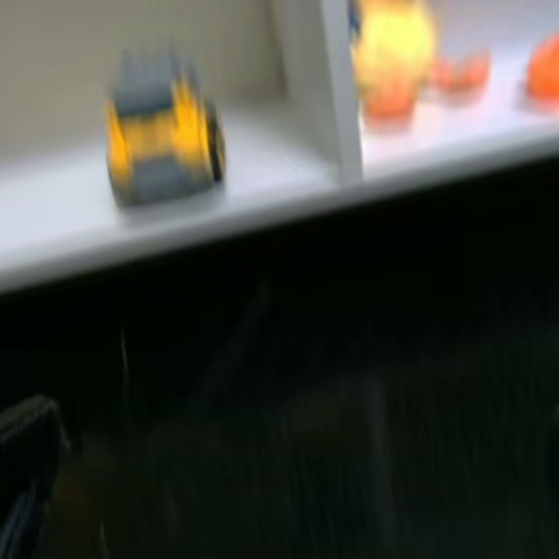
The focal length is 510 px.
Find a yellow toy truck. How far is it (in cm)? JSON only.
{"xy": [163, 126], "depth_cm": 26.9}
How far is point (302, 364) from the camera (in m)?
0.31
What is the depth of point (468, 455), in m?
0.24
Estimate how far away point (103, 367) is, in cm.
33.4
